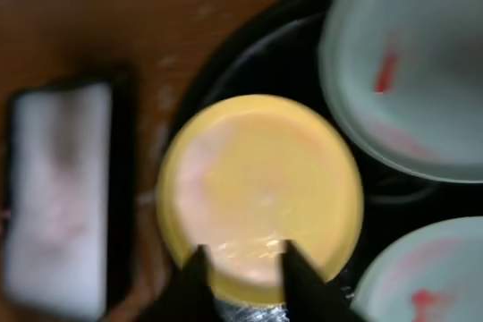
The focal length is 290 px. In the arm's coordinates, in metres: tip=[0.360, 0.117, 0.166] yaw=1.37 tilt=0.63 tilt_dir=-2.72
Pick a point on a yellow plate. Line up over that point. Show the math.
Yellow plate: at (233, 290)
Going straight down, the gripper lands at: (314, 214)
Offset right in the picture ≈ -0.072 m
Offset up in the picture ≈ -0.072 m
Picture right, in the arm's axes = (cos(yaw), sin(yaw)) = (cos(1.37), sin(1.37)) = (0.199, 0.980)
Picture up, in the arm's axes = (-sin(yaw), cos(yaw)) = (-0.980, 0.199)
Move = offset right * picture right + offset up * picture up = -0.072 * (0.199, 0.980) + (-0.072) * (-0.980, 0.199) = (0.056, -0.085) m
Goal = tip + move = (0.360, 0.117) + (0.056, -0.085) = (0.416, 0.032) m
Length of the move = sqrt(0.056^2 + (-0.085)^2) = 0.102 m
Lined up before moving (within 0.02 m)? 0.102 >= 0.02, so no
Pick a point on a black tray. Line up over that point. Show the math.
Black tray: at (262, 63)
Going straight down, the gripper lands at: (314, 214)
Offset right in the picture ≈ -0.046 m
Offset up in the picture ≈ 0.139 m
Picture right, in the arm's axes = (cos(yaw), sin(yaw)) = (cos(1.37), sin(1.37)) = (0.199, 0.980)
Picture up, in the arm's axes = (-sin(yaw), cos(yaw)) = (-0.980, 0.199)
Move = offset right * picture right + offset up * picture up = -0.046 * (0.199, 0.980) + 0.139 * (-0.980, 0.199) = (-0.145, -0.017) m
Goal = tip + move = (0.360, 0.117) + (-0.145, -0.017) = (0.215, 0.100) m
Length of the move = sqrt((-0.145)^2 + (-0.017)^2) = 0.146 m
Lined up before moving (within 0.02 m)? 0.146 >= 0.02, so no
